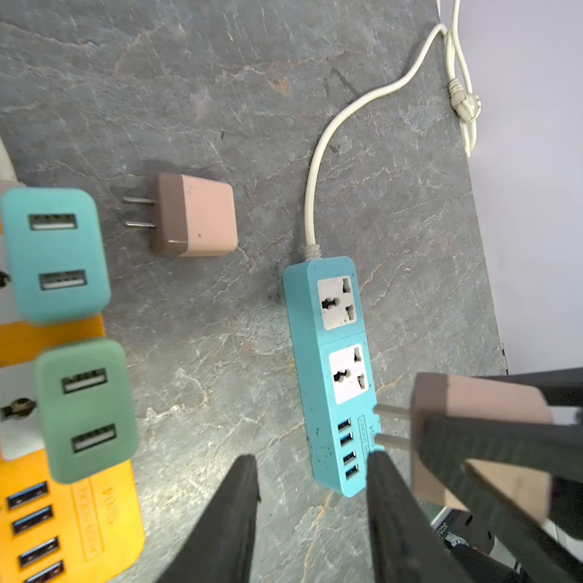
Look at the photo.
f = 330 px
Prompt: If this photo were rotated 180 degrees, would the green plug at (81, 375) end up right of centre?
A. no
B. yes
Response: B.

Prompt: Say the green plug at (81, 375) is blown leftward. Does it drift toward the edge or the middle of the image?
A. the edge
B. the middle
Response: A.

